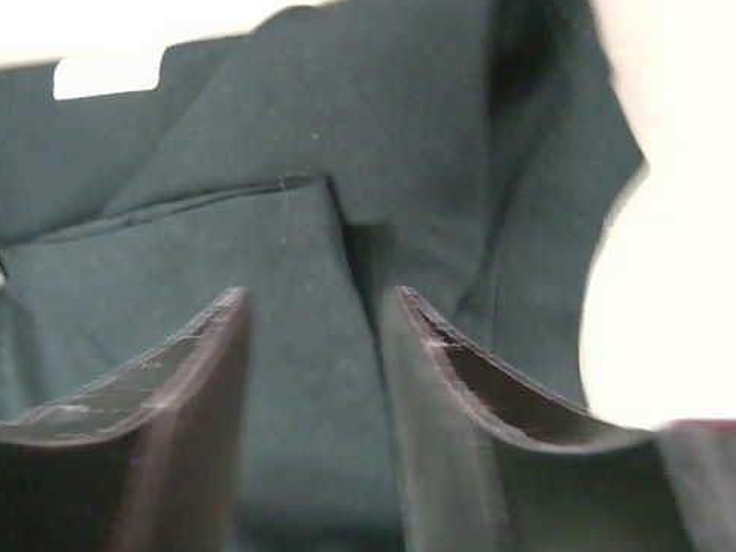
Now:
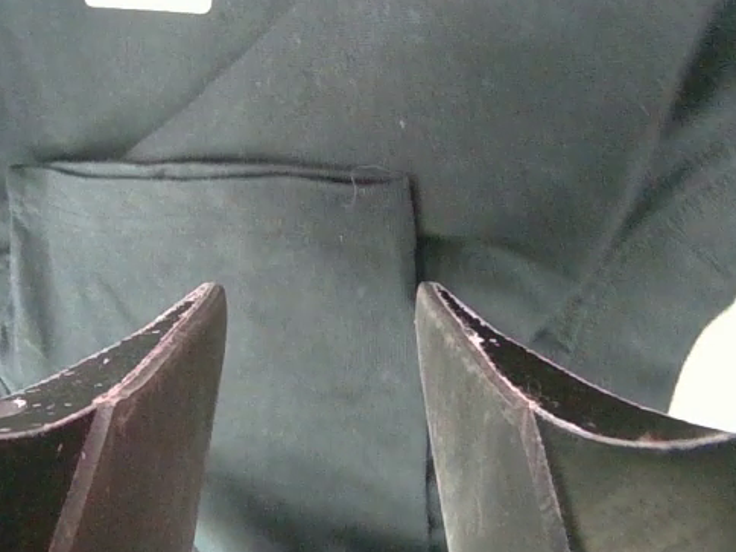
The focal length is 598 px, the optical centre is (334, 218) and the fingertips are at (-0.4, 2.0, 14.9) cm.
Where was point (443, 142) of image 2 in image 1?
[346, 142]
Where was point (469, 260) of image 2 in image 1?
[391, 244]
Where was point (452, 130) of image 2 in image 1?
[351, 131]
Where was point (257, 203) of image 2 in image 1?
[212, 227]
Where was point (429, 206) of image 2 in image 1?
[346, 197]
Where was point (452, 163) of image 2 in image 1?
[355, 157]
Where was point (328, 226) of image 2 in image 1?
[272, 233]
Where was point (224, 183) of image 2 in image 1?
[183, 215]
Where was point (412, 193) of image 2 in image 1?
[331, 189]
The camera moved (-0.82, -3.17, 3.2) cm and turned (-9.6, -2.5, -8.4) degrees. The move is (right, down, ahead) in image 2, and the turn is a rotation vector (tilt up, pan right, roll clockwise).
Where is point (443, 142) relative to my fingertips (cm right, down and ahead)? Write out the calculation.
Same point in image 1: (346, 142)
Lens distortion: small
With the camera's turn undone = (346, 142) rotated by (9.6, 2.5, 8.4) degrees = (392, 42)
Shift in y = 42 − 142 = -100 px
Pixels from centre = 42 − 218 = -176 px
Depth = (focal length × move down − pixels from centre × move ahead) ÷ shift = (598 × (-3.17) − (-176) × 3.2) ÷ (-100) = (-1895.66 − (-563.2)) ÷ (-100) = -1332.46 ÷ (-100) = 13.3 cm
Right of the camera = (x − centre x) × depth ÷ focal length = (443 − 334) × 13.3 ÷ 598 = 2.4 cm
Down from the camera = (y − centre y) × depth ÷ focal length = (142 − 218) × 13.3 ÷ 598 = -1.7 cm
Offset = (right, down, depth) − fingertips = (2.4, -1.7, 13.3) − (-0.4, 2.0, 14.9) = (2.8, -3.7, -1.6) cm
Between the fingers? no
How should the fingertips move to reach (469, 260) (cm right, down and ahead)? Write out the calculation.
Same point in image 1: (391, 244)
Lens distortion: small
With the camera's turn undone = (391, 244) rotated by (9.6, 2.5, 8.4) degrees = (421, 154)
Shift in y = 154 − 260 = -106 px
Pixels from centre = 154 − 218 = -64 px
Depth = (focal length × move down − pixels from centre × move ahead) ÷ shift = (598 × (-3.17) − (-64) × 3.2) ÷ (-106) = (-1895.66 − (-204.8)) ÷ (-106) = -1690.86 ÷ (-106) = 16.0 cm
Right of the camera = (x − centre x) × depth ÷ focal length = (469 − 334) × 16.0 ÷ 598 = 3.6 cm
Down from the camera = (y − centre y) × depth ÷ focal length = (260 − 218) × 16.0 ÷ 598 = 1.1 cm
Offset = (right, down, depth) − fingertips = (3.6, 1.1, 16.0) − (-0.4, 2.0, 14.9) = (4.0, -0.9, 1.1) cm
Between the fingers? maybe
